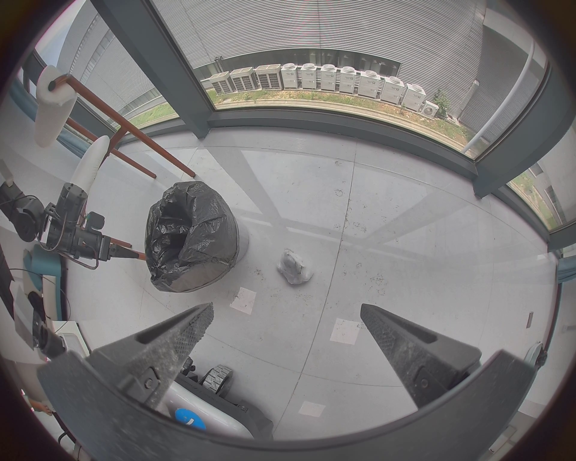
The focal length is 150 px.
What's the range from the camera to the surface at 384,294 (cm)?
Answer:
Looks like 43.4 cm.
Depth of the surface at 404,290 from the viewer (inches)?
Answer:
I'd say 16.7 in.
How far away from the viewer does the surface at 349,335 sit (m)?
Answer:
Maybe 0.422 m.
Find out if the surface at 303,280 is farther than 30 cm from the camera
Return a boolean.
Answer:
true
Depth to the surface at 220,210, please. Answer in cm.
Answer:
I'd estimate 32.4 cm.
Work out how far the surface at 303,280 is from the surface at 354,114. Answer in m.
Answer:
It comes to 0.701 m.
